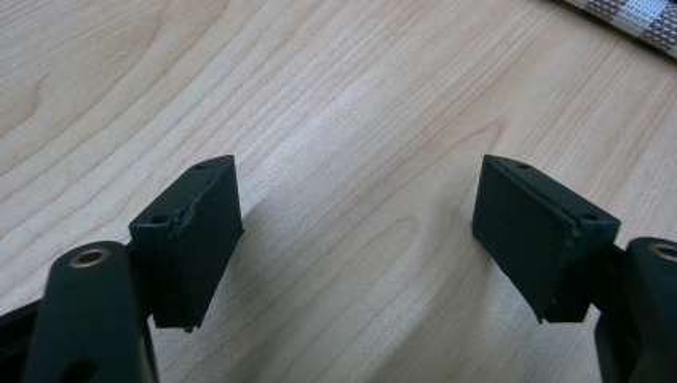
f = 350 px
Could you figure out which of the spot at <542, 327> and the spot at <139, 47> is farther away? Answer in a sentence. The spot at <139, 47> lies farther out.
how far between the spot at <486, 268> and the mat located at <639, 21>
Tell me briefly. Roughly 11.6 cm.
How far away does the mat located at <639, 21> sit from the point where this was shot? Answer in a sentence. It's about 13.3 cm away.
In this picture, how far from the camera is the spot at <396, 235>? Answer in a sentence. It's roughly 11.1 cm from the lens.
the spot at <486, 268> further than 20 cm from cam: no
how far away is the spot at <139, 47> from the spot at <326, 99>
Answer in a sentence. The distance is about 7.9 cm.
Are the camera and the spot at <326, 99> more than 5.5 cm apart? yes
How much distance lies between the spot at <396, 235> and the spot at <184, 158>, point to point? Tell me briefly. Close to 7.7 cm.
